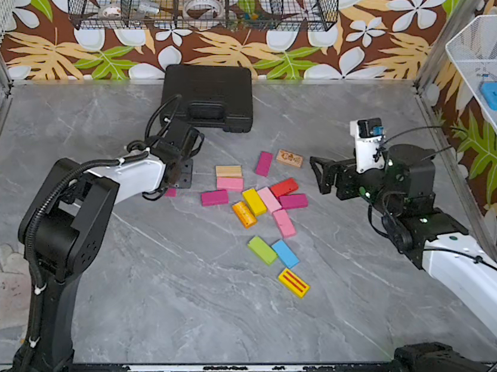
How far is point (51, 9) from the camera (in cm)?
108.2
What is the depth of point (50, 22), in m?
1.111
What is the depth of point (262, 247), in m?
0.914
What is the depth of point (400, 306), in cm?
85.2
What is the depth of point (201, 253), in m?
0.922
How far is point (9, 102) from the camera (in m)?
1.209
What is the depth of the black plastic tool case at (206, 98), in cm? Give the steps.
Endpoints: (160, 96), (253, 99)
Physical size ≈ 24.4 cm
Size in pixels = sqrt((253 - 160)^2 + (99 - 96)^2) = 93 px
Focal length ≈ 440 px
Distance = focal length * physical size / size in pixels = 440 * 24.4 / 93 = 115.4 cm
